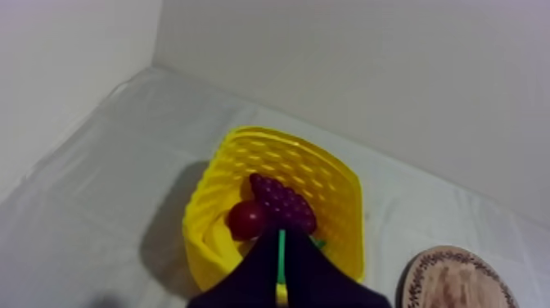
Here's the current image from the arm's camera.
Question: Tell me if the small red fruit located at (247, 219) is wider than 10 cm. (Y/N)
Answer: N.

